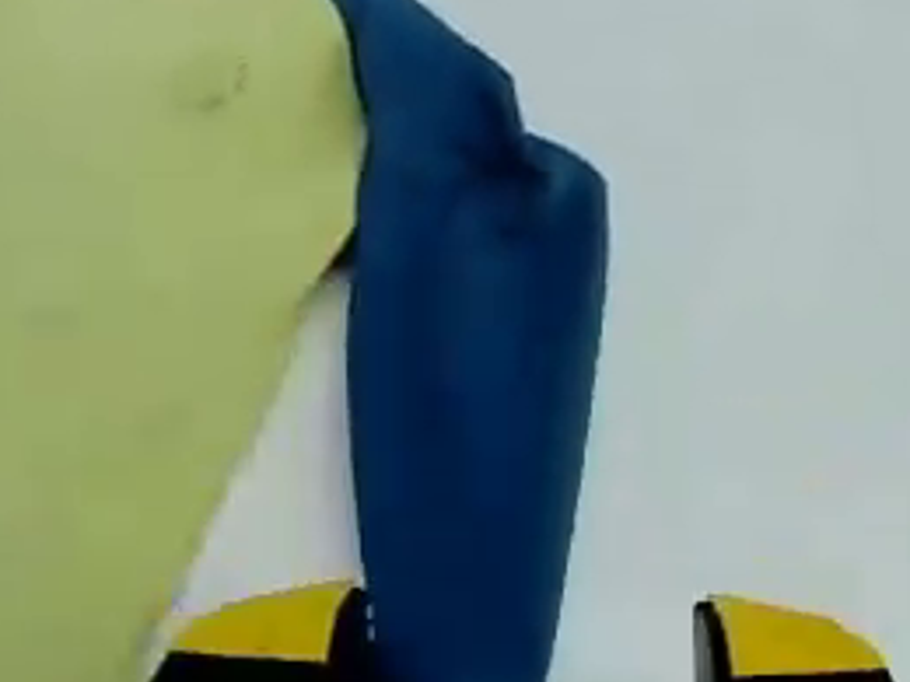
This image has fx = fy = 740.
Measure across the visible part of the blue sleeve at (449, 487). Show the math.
Real span ≈ 4.8 cm
Edges: (357, 490), (577, 485)
Span in the image = √((577 − 357)² + (490 − 485)²) = 220 px
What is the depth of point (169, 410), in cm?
16.5
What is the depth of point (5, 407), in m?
0.156
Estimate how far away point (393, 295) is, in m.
0.185
